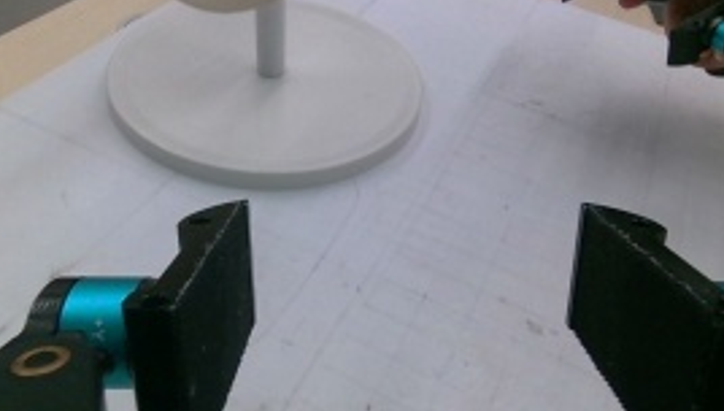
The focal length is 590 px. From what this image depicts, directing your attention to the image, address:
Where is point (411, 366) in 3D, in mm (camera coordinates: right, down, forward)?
(23, 73, 267)

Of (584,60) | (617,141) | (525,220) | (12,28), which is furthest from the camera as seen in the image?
(12,28)

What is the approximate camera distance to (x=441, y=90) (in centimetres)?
43.0

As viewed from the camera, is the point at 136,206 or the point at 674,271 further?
the point at 136,206

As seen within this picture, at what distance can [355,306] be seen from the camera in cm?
28.6

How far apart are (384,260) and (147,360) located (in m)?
0.240

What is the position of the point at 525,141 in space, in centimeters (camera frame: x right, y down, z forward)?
(11.0, -4.3, 39.9)

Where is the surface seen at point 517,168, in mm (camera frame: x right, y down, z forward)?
(99, -23, 377)

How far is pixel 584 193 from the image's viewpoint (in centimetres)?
36.9

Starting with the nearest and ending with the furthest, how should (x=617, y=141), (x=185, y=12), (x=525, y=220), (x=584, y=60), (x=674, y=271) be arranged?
1. (x=674, y=271)
2. (x=525, y=220)
3. (x=617, y=141)
4. (x=185, y=12)
5. (x=584, y=60)

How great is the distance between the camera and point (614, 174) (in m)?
0.386

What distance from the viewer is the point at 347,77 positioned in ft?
1.333

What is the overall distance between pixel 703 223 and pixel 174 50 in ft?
1.191

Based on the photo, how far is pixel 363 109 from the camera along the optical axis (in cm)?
38.2

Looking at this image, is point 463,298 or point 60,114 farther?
point 60,114

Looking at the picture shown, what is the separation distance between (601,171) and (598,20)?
22.4cm

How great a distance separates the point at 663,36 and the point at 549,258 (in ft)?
1.113

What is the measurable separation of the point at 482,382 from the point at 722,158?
10.84 inches

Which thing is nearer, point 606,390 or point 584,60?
point 606,390

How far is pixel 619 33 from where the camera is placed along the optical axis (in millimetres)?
532

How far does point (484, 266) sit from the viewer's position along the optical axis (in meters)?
0.314

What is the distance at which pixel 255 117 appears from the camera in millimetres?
362

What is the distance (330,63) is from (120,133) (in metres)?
0.150
